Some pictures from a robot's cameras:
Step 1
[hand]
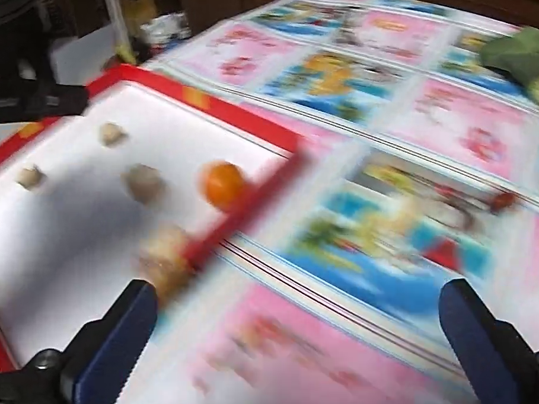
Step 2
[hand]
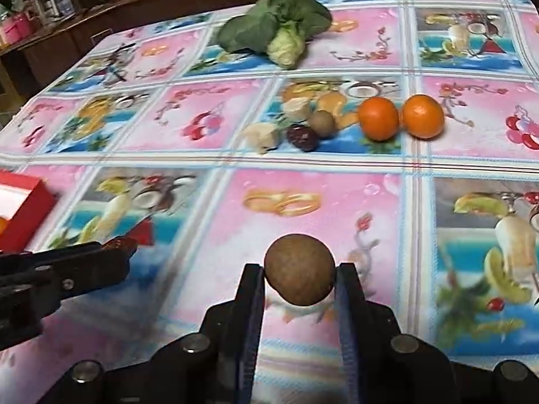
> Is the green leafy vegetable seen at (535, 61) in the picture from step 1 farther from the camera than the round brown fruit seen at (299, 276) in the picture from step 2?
Yes.
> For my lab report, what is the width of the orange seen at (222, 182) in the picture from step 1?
Around 30 mm.
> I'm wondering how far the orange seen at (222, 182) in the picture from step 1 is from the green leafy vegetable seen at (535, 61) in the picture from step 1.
Around 331 mm.
